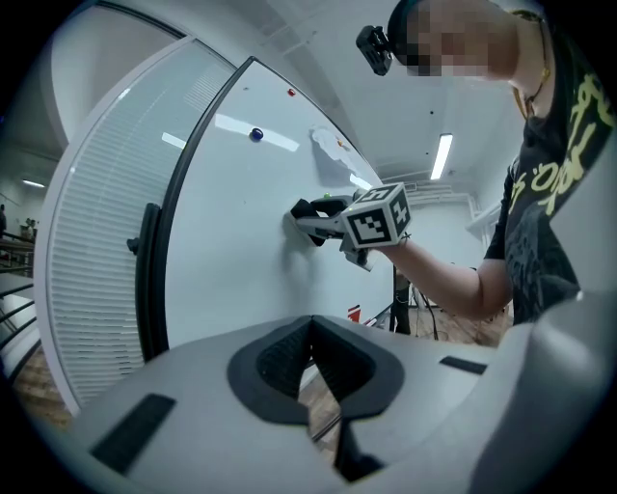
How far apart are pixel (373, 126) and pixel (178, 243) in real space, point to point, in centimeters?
317.2 cm
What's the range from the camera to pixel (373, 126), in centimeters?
206.0 cm
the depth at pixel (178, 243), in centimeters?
16.4 cm
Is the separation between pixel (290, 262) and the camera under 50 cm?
Yes
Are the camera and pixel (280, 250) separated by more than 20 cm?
Yes
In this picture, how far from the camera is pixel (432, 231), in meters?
3.223 m
